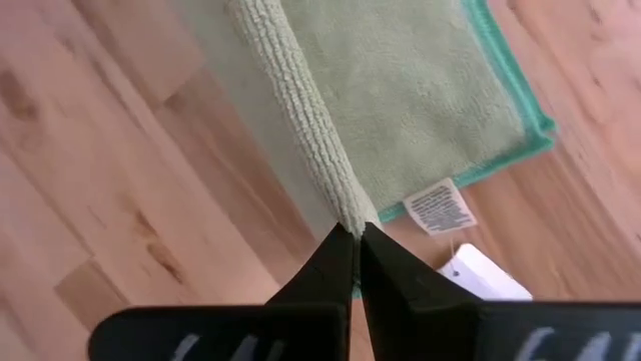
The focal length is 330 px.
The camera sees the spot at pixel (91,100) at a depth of 0.185 m.
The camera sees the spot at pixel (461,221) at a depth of 0.167 m.
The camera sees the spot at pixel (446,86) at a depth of 0.157 m.
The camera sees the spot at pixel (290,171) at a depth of 0.176 m.
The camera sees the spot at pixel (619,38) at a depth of 0.144 m.
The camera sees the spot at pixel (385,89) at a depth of 0.162 m.
